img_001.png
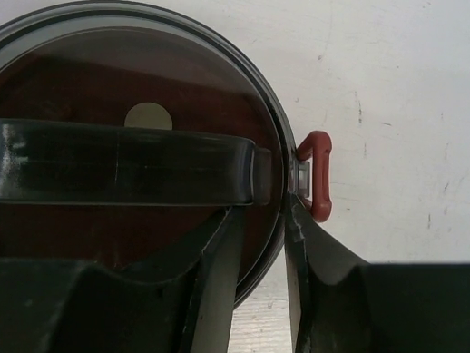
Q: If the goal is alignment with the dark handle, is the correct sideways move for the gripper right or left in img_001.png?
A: left
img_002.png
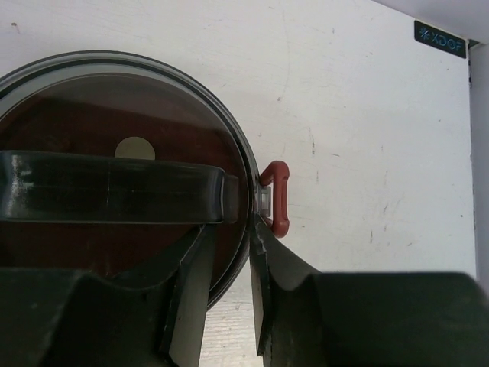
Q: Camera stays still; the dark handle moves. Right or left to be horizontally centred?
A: right
